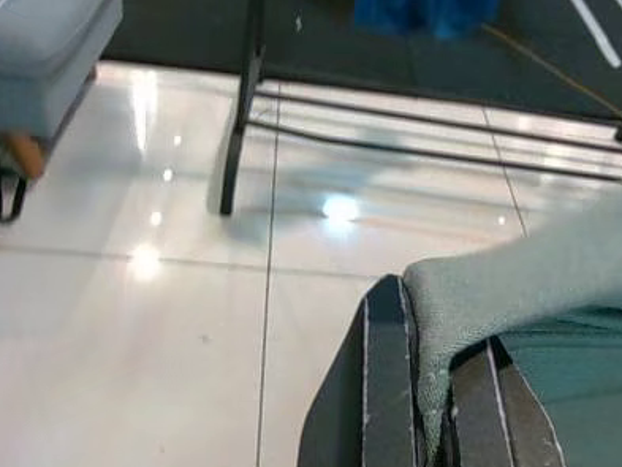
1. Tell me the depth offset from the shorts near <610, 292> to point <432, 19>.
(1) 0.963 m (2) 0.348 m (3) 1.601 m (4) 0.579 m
1
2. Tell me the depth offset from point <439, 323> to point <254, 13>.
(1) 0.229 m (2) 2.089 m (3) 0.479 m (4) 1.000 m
4
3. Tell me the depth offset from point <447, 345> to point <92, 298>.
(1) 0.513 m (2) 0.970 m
2
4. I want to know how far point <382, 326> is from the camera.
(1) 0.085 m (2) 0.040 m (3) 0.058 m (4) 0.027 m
1
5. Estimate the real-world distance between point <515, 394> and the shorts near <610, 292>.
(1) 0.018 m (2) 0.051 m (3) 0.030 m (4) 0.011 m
3
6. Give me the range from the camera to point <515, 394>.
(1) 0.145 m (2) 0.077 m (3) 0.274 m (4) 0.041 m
2
